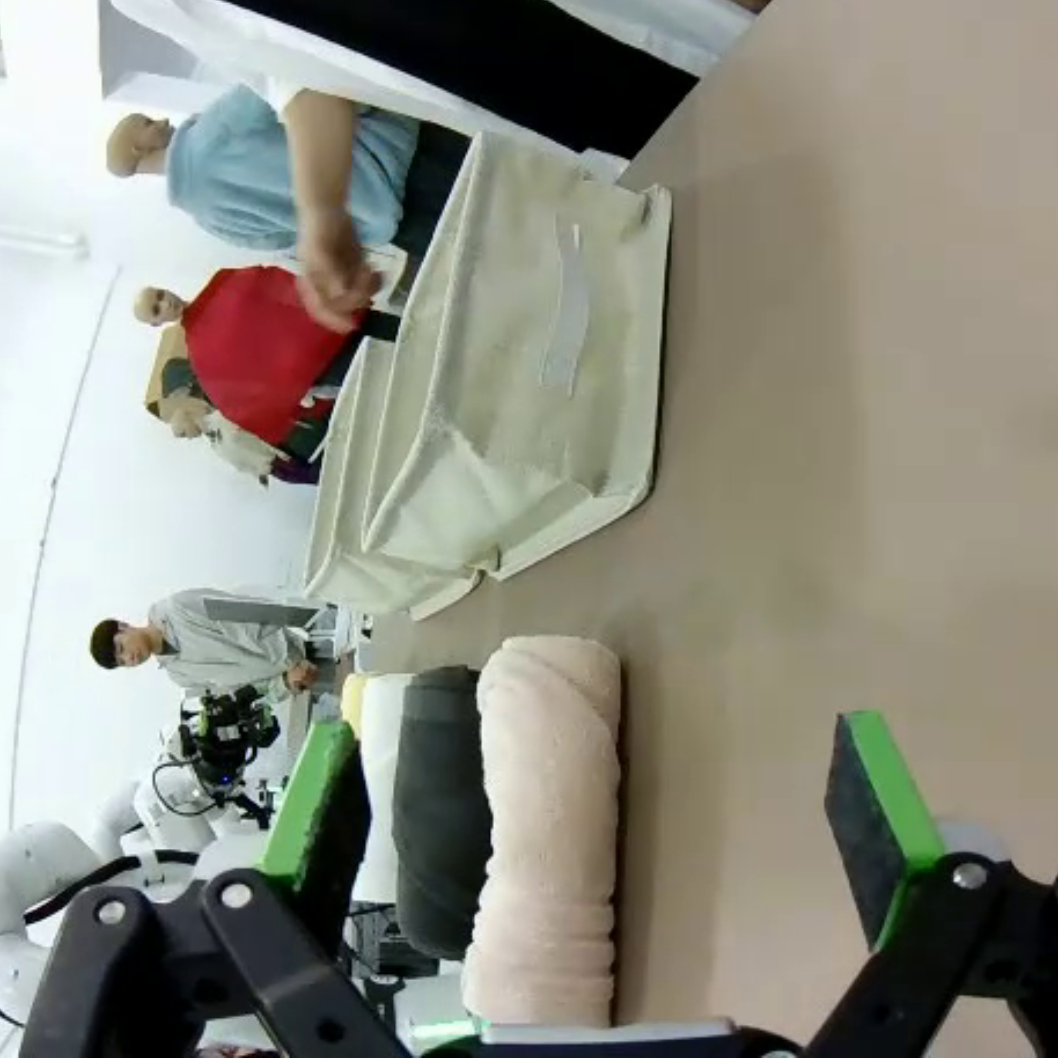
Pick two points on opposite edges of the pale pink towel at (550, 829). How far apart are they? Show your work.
Real span ≈ 6.4 cm
Endpoints: (491, 827), (616, 833)
Apparent span = √((616 − 491)² + (833 − 827)²) = 125 px
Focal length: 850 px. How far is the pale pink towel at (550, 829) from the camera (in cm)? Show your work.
Depth = focal length × real span / apparent span = 850 × 6.4 / 125 = 43.5 cm
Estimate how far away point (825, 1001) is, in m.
0.267
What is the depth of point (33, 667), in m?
4.090
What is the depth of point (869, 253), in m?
0.328
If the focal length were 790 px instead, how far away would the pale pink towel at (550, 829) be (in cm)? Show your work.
Depth = focal length × real span / apparent span = 790 × 6.4 / 125 = 40.4 cm
